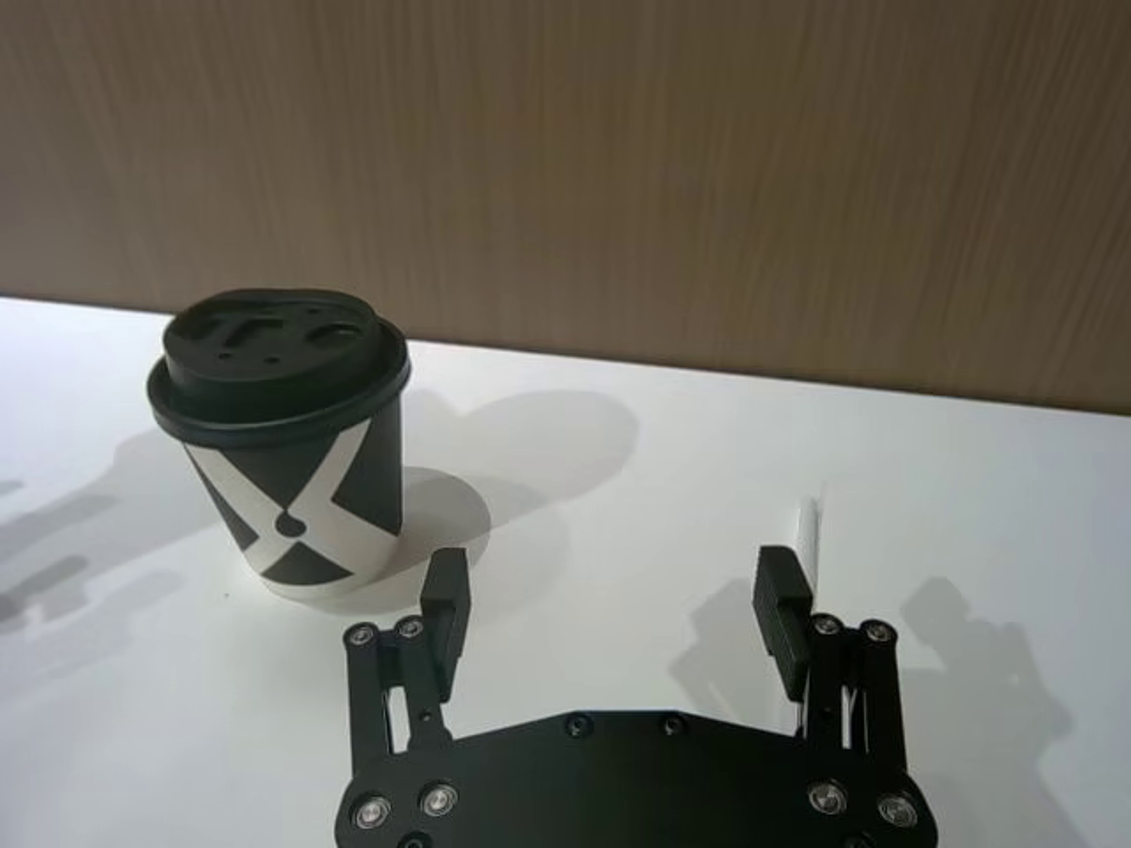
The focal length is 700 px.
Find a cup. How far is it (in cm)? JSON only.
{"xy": [276, 384], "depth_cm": 21.9}
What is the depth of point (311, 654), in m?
0.258
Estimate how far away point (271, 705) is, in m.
0.241
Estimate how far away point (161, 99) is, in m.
0.405
